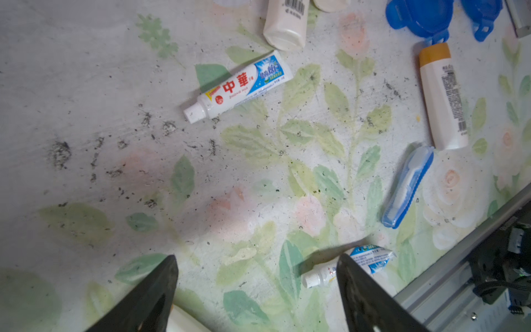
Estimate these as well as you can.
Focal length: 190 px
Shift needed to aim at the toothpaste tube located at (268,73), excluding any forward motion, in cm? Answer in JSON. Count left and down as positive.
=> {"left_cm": -0.8, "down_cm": -7.9}
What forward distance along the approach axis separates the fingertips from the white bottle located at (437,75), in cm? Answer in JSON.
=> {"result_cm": 17.4}
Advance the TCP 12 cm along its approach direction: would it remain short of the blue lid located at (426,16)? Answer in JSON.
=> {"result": true}
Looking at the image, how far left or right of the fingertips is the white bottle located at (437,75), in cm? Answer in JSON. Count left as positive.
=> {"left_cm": -20.9}
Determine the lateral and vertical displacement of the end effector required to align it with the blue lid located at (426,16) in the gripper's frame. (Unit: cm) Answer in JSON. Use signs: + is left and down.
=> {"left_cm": -21.0, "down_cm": -13.4}
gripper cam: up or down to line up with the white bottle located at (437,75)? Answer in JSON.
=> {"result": "up"}
